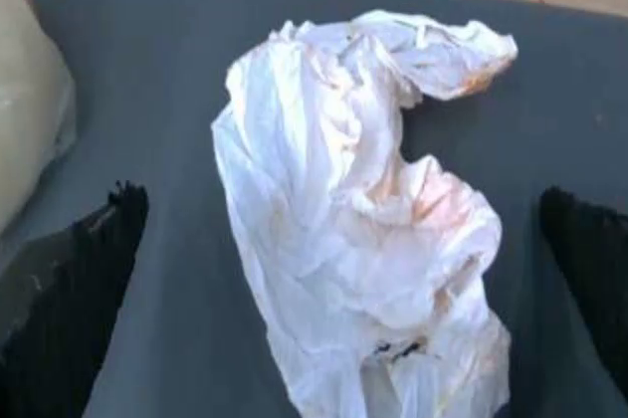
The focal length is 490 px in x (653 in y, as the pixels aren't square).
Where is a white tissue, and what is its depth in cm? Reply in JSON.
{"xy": [367, 247], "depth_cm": 10.6}
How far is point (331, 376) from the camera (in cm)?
10.2
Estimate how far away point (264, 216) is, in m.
0.11
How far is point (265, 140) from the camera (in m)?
0.12
